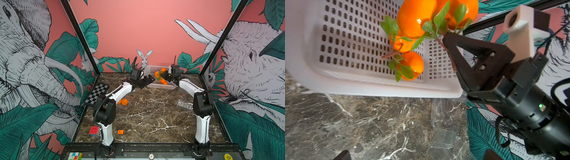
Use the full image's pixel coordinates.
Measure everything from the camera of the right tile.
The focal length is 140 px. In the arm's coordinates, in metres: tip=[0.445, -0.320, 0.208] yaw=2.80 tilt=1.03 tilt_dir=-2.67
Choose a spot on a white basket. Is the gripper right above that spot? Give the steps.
White basket: at (295, 26)
Spot straight below the gripper: (327, 130)
Error right in the image ≈ -0.068 m
Error up in the image ≈ 0.096 m
Image right, in the arm's axes = (cos(yaw), sin(yaw)) = (cos(2.80), sin(2.80)) = (-0.942, 0.335)
Image up, in the arm's axes = (-sin(yaw), cos(yaw)) = (-0.335, -0.942)
Move = error right × image right + error up × image up = -0.068 × (-0.942, 0.335) + 0.096 × (-0.335, -0.942) = (0.032, -0.113) m
New position = tip + move = (0.445, -0.320) + (0.032, -0.113) = (0.477, -0.433) m
Length of the move = √(0.032² + (-0.113)²) = 0.117 m
Lined up (within 0.02 m)? 0.117 ≥ 0.02, so no
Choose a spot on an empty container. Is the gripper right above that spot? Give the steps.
Empty container: at (449, 147)
Spot straight below the gripper: (327, 130)
Error right in the image ≈ 0.391 m
Error up in the image ≈ -0.091 m
Image right, in the arm's axes = (cos(yaw), sin(yaw)) = (cos(2.80), sin(2.80)) = (-0.942, 0.335)
Image up, in the arm's axes = (-sin(yaw), cos(yaw)) = (-0.335, -0.942)
Move = error right × image right + error up × image up = 0.391 × (-0.942, 0.335) + (-0.091) × (-0.335, -0.942) = (-0.338, 0.217) m
New position = tip + move = (0.445, -0.320) + (-0.338, 0.217) = (0.107, -0.103) m
Length of the move = √((-0.338)² + 0.217²) = 0.402 m
Lined up (within 0.02 m)? 0.402 ≥ 0.02, so no
